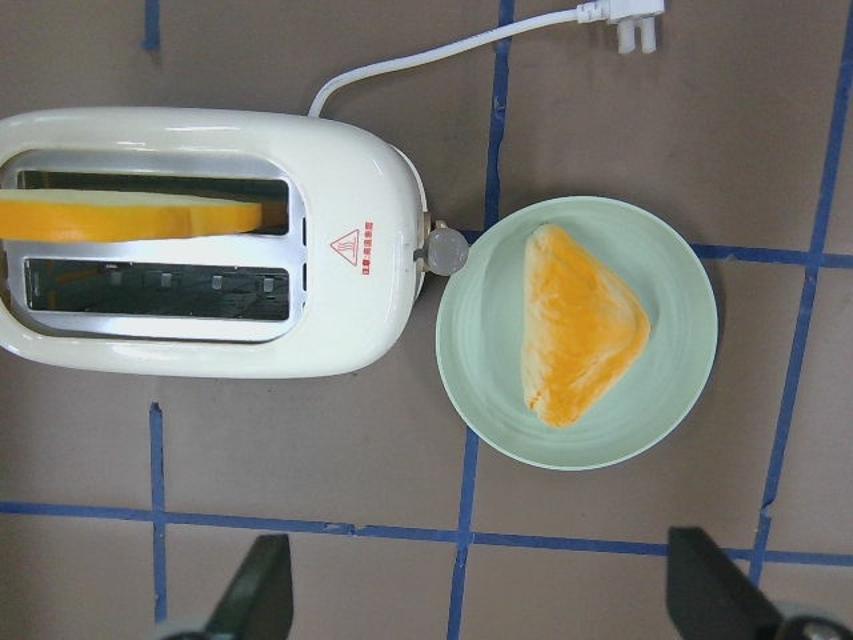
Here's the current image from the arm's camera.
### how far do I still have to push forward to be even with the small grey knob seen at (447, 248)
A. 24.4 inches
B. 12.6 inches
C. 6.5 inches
C

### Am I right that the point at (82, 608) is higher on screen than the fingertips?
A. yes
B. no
B

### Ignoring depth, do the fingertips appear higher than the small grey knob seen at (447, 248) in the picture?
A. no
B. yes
A

